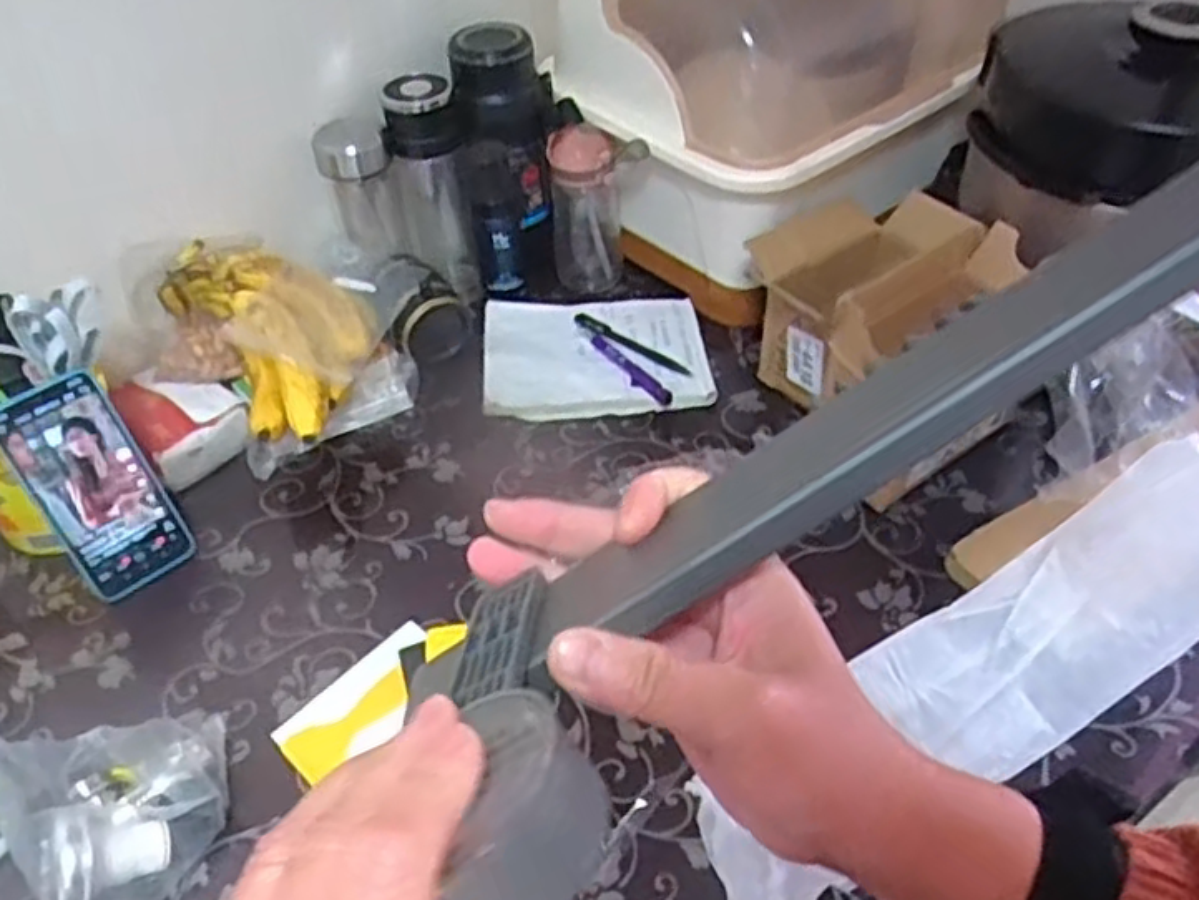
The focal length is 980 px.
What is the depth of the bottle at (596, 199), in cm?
97.7
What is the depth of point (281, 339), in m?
0.795
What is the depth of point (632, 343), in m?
0.928
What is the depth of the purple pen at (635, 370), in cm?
91.3
